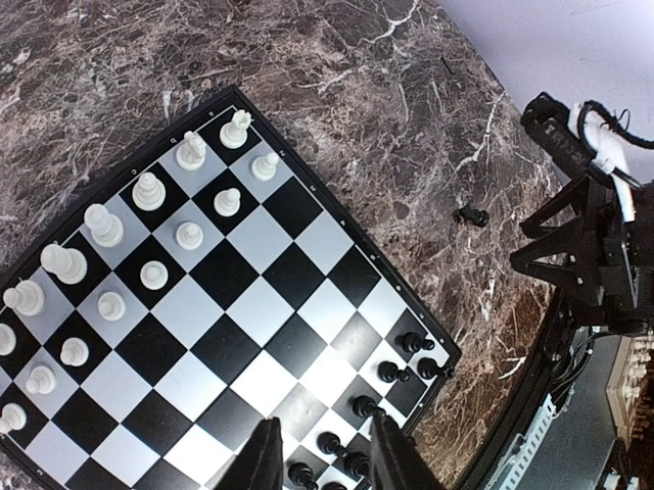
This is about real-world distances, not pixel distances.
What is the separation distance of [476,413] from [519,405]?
0.084 m

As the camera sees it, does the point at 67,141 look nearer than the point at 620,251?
No

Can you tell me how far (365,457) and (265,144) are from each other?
23.2cm

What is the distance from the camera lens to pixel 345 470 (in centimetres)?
21.7

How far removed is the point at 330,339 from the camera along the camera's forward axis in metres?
0.227

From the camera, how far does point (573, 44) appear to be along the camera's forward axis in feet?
1.104

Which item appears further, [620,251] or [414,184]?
[414,184]

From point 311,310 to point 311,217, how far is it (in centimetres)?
6.1

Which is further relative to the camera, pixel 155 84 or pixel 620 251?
pixel 155 84

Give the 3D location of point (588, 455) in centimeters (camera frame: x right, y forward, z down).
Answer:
(48.3, 41.7, 37.5)

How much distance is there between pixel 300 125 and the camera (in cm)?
25.9

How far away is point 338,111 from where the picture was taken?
0.903 feet

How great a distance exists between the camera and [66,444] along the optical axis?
0.145 m

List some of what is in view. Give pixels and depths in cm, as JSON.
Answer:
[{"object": "board", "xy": [257, 306], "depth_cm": 20.9}]

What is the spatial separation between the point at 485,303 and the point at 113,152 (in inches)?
13.63

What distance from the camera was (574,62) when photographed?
13.97 inches

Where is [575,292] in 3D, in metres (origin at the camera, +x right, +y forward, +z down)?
(0.187, 0.205, 0.033)

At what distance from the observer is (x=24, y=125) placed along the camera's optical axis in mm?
169
